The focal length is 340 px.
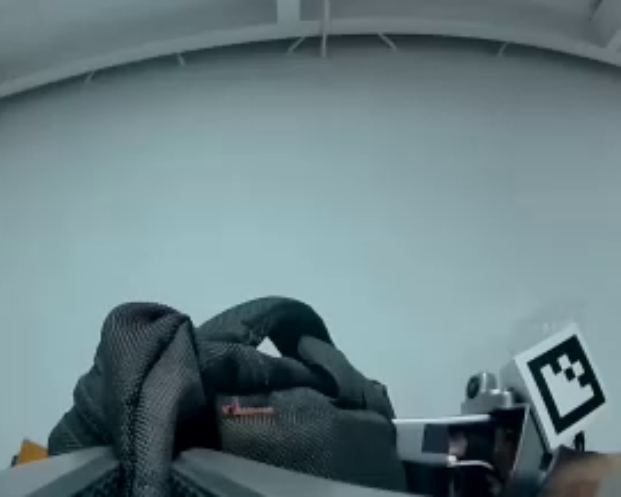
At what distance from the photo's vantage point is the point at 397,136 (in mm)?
1630

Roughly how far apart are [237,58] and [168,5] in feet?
1.397

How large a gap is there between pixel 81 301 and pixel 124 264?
0.861 ft

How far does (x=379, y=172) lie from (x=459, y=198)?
1.185 ft

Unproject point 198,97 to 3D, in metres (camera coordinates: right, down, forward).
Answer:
(-0.488, -0.744, 1.567)

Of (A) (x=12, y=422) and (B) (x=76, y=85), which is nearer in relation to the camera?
(A) (x=12, y=422)

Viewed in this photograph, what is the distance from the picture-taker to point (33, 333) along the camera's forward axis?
3.817 ft

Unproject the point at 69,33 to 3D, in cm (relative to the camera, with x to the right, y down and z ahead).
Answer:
(-111.9, -119.7, 136.3)

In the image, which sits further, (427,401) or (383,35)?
(383,35)

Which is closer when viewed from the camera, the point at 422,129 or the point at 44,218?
the point at 44,218

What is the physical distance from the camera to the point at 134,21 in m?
1.441

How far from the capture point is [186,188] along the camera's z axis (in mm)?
1440

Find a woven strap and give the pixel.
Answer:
(154, 450)

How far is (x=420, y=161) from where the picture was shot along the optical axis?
5.288ft

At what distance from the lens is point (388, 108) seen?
65.43 inches

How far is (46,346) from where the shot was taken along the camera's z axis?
116.1 centimetres

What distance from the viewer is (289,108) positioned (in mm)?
1601

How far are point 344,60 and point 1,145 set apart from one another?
1906mm
